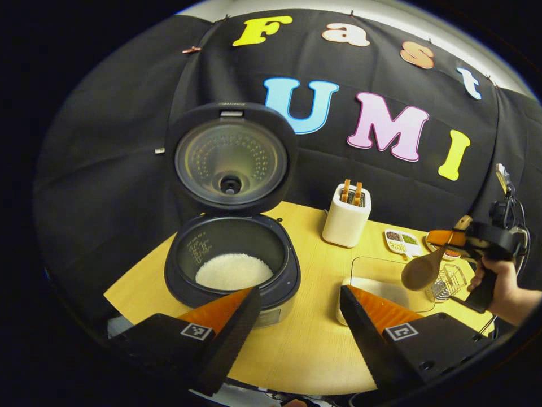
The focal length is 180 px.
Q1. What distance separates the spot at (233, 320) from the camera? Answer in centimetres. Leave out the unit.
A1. 8.8

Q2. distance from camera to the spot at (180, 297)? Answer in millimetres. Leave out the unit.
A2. 199

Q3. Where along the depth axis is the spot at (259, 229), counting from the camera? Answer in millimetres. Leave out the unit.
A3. 377

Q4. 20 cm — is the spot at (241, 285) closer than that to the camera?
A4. nope

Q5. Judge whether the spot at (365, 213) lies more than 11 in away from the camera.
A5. yep

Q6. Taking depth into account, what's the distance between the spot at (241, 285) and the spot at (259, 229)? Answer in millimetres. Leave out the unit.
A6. 139

